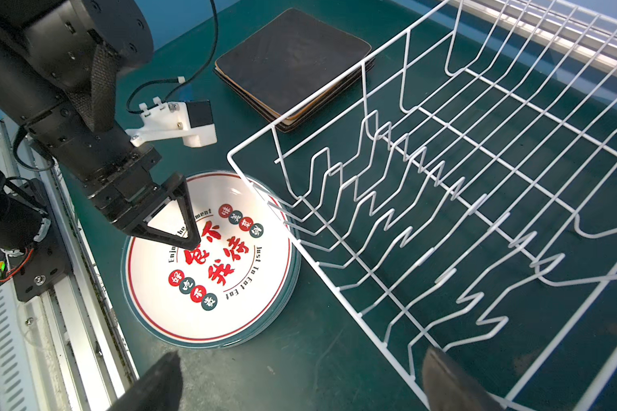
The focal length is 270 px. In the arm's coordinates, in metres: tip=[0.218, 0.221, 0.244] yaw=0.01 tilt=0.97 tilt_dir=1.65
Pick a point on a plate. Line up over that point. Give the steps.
Plate: at (206, 296)
Going straight down, the gripper lands at: (315, 365)
Error right in the picture ≈ -0.126 m
Error up in the picture ≈ 0.068 m
Picture right, in the arm's axes = (cos(yaw), sin(yaw)) = (cos(0.01), sin(0.01)) = (1.000, 0.010)
Picture up, in the arm's axes = (-sin(yaw), cos(yaw)) = (-0.010, 1.000)
Move = error right × picture right + error up × picture up = -0.126 × (1.000, 0.010) + 0.068 × (-0.010, 1.000) = (-0.127, 0.067) m
Target = tip + move = (0.218, 0.221) + (-0.127, 0.067) = (0.091, 0.288) m
Length of the move = √((-0.127)² + 0.067²) = 0.144 m
Lined up before moving (within 0.02 m)? 0.144 ≥ 0.02, so no
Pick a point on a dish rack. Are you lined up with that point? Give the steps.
Dish rack: at (478, 194)
Going straight down, the gripper lands at: (315, 365)
Error right in the picture ≈ 0.218 m
Error up in the picture ≈ 0.181 m
Picture right, in the arm's axes = (cos(yaw), sin(yaw)) = (cos(0.01), sin(0.01)) = (1.000, 0.010)
Picture up, in the arm's axes = (-sin(yaw), cos(yaw)) = (-0.010, 1.000)
Move = error right × picture right + error up × picture up = 0.218 × (1.000, 0.010) + 0.181 × (-0.010, 1.000) = (0.216, 0.183) m
Target = tip + move = (0.218, 0.221) + (0.216, 0.183) = (0.434, 0.404) m
Length of the move = √(0.216² + 0.183²) = 0.283 m
Lined up (within 0.02 m)? 0.283 ≥ 0.02, so no
